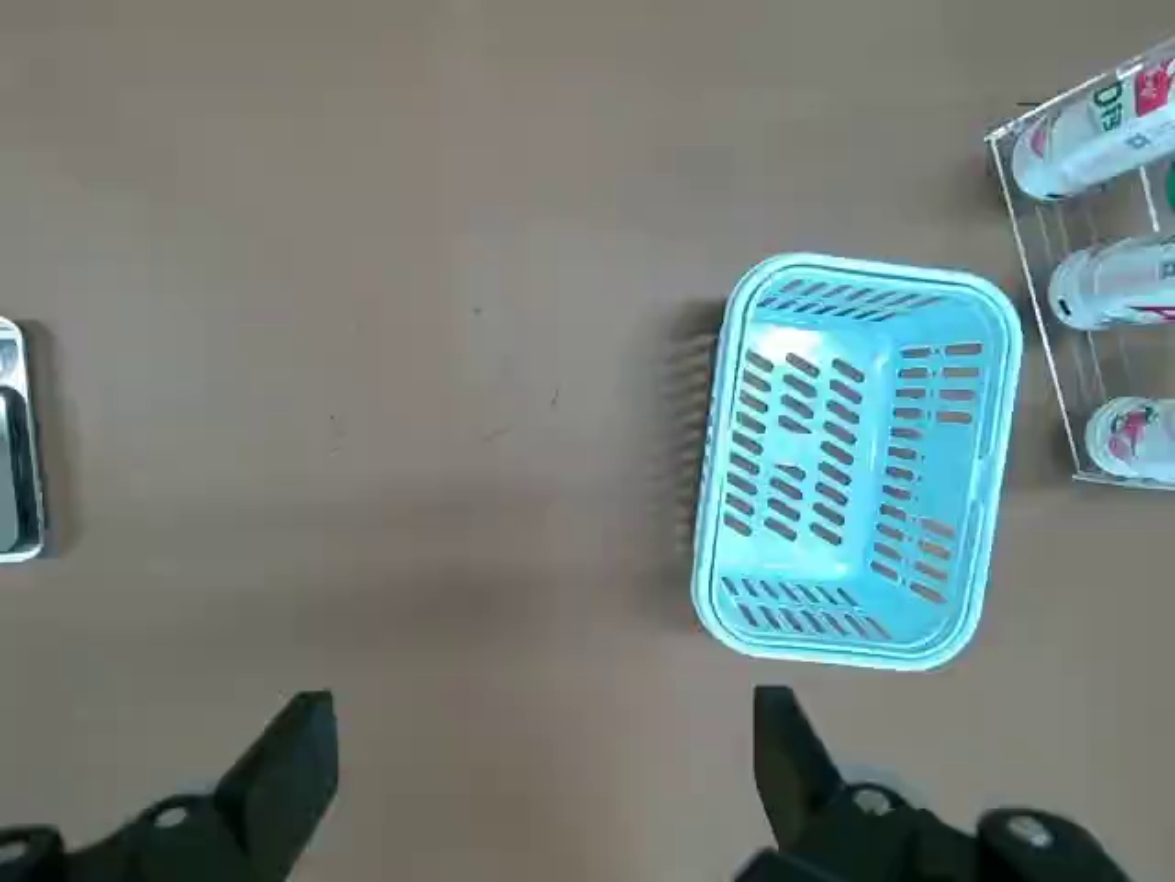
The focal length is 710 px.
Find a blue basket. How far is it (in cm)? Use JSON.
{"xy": [863, 399], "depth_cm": 62.0}
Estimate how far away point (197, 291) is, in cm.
60.4
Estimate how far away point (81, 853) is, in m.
0.098
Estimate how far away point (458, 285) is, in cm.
60.9
